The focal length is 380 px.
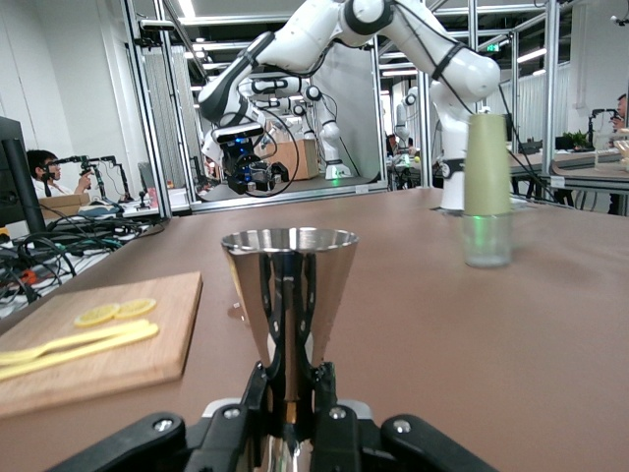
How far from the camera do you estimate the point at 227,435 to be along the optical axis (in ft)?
0.347

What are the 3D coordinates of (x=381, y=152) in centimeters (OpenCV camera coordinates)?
(38.9, -53.2, 232.1)

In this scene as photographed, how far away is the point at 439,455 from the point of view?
0.096 metres

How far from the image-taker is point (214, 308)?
0.547 metres

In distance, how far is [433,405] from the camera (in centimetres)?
29.5

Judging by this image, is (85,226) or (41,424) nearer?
(41,424)

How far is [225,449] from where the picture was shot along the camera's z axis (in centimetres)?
9.5

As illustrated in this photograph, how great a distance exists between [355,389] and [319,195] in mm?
2002

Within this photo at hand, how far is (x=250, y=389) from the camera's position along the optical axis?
0.448 feet

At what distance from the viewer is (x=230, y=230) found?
1195 millimetres

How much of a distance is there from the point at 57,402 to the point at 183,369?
0.364 ft

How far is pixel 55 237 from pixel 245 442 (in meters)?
1.285

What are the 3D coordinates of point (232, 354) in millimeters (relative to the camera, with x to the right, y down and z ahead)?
(-92, 122, 408)

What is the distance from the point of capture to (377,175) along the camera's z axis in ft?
7.805

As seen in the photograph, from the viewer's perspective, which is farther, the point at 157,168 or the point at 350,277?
the point at 157,168

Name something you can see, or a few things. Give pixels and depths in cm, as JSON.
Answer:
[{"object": "conical metal jigger", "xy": [288, 295], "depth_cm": 10.8}]

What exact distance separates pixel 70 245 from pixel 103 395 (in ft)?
2.902

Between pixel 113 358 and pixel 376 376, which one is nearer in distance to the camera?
pixel 376 376
